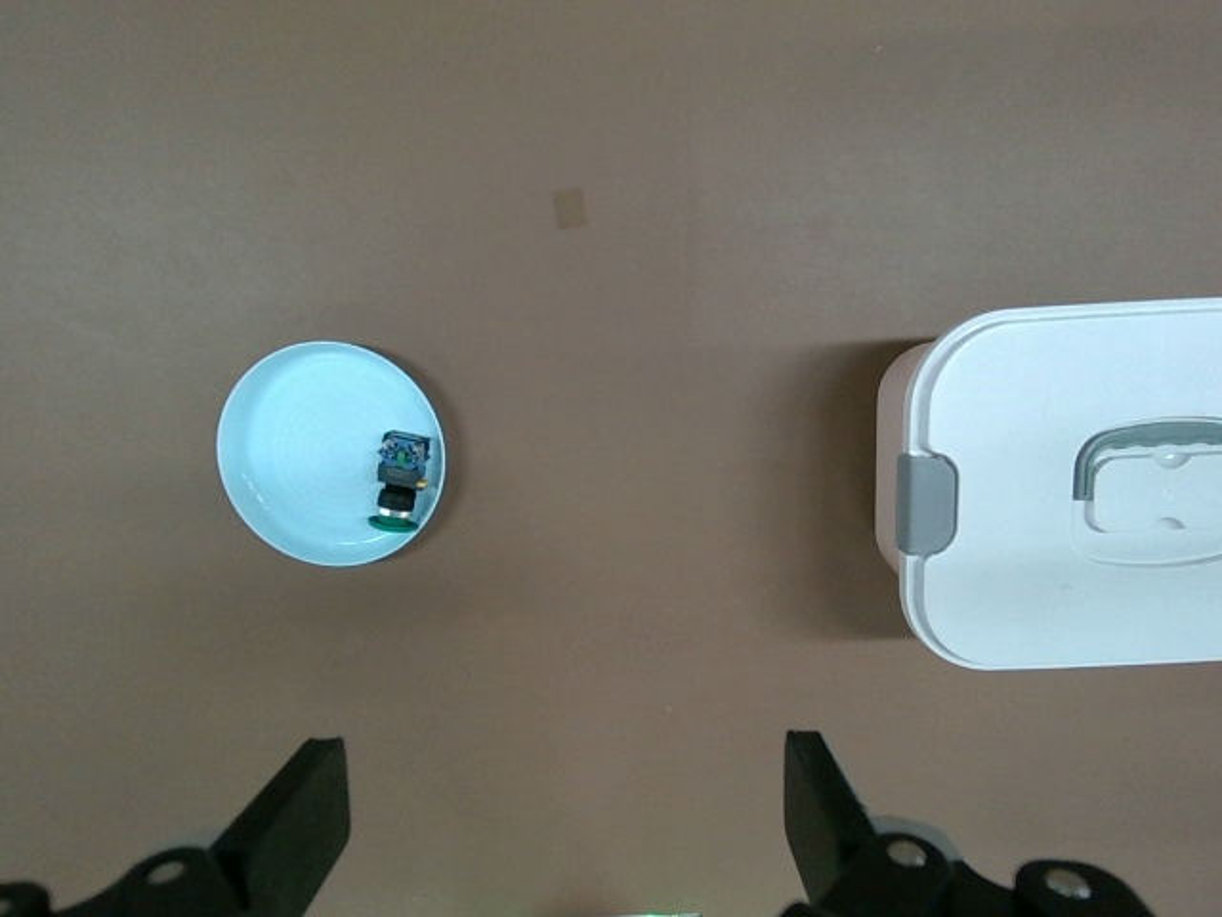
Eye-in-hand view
Operator: What would you say the width of the light blue plate is? Roughly is fine. Say it as you would aloud.
Robot: eighteen centimetres
Operator: the depth at the light blue plate? Roughly is fine. Say it as you would aloud.
Robot: sixty-one centimetres
